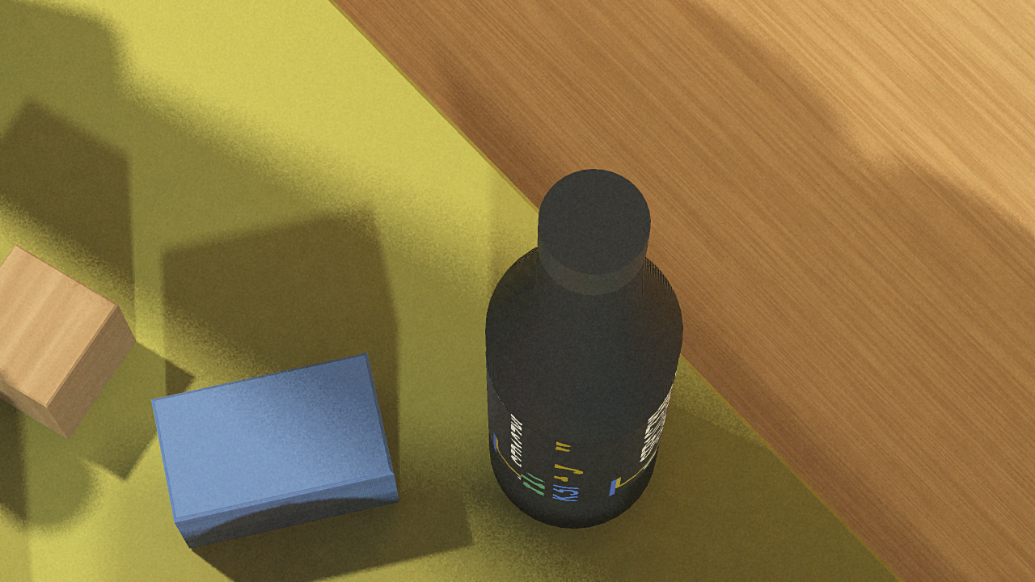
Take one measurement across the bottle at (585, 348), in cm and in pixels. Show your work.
Real span: about 5.8 cm
Endpoints: (486, 348), (681, 348)
Span in the image = 681 - 486 = 195 px
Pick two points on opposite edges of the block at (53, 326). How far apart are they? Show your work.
Real span: about 5.1 cm
Endpoints: (8, 402), (80, 282)
Span in the image = sqrt((80 - 8)^2 + (402 - 282)^2) = 140 px
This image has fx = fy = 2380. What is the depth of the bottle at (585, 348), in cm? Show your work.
Distance = focal length * real span / span in the image = 2380 * 5.8 / 195 = 70.8 cm
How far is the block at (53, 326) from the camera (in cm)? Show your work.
Distance = focal length * real span / span in the image = 2380 * 5.1 / 140 = 86.7 cm
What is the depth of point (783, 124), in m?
1.036
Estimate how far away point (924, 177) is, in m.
0.955
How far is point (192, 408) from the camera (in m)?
0.810
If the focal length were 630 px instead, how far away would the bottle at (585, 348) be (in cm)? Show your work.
Distance = focal length * real span / span in the image = 630 * 5.8 / 195 = 18.7 cm
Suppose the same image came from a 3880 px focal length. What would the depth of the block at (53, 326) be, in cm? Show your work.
Distance = focal length * real span / span in the image = 3880 * 5.1 / 140 = 141.3 cm
